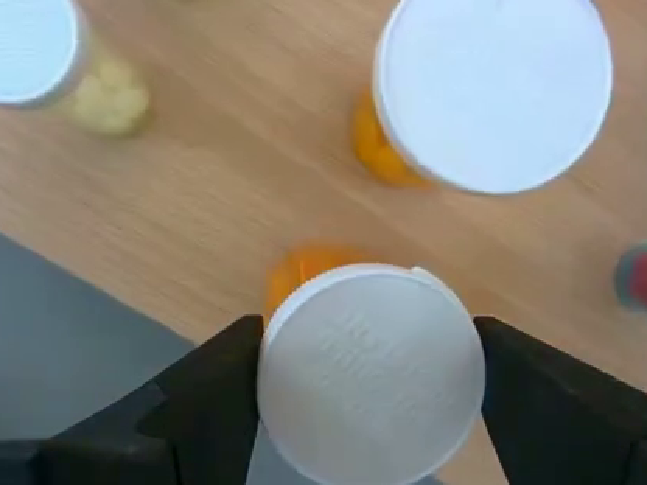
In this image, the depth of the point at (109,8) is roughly 0.116 metres.
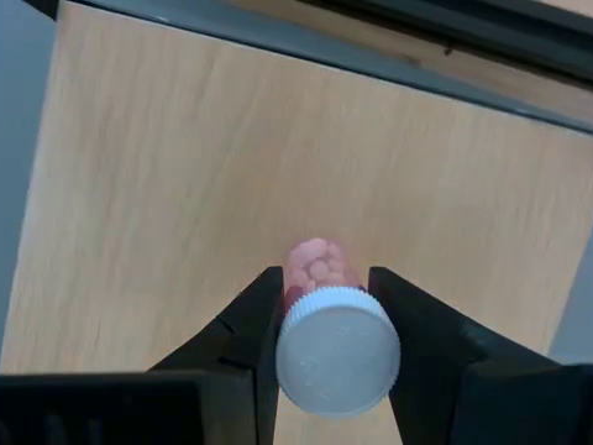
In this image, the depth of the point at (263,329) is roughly 0.073 metres.
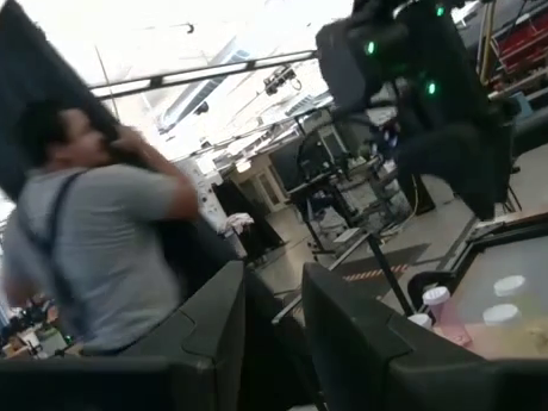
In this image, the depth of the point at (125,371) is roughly 0.034 metres.
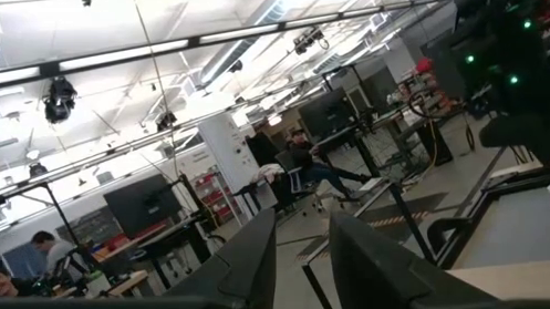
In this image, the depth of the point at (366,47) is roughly 5.093 metres.
